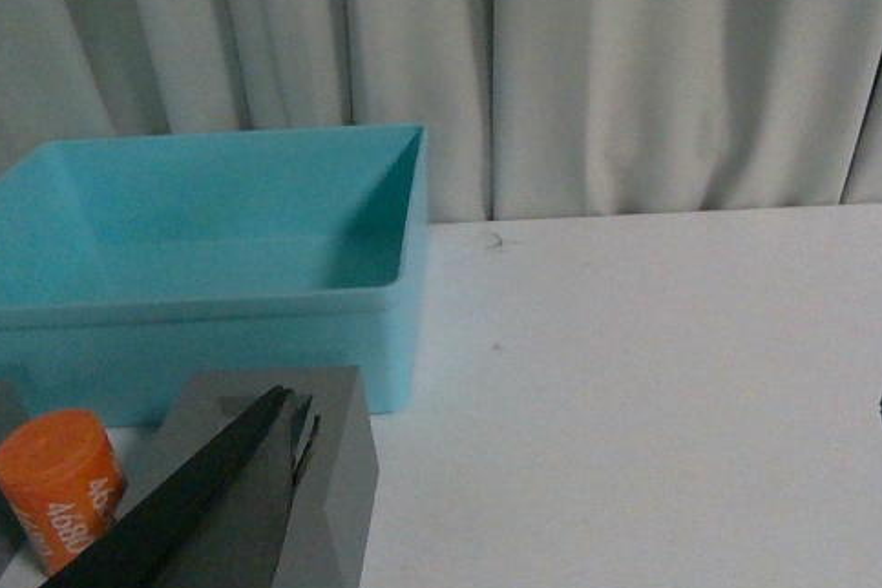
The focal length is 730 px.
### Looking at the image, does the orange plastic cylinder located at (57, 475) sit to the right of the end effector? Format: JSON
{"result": false}

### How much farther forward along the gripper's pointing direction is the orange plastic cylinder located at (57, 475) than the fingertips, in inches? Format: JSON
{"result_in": 5.8}

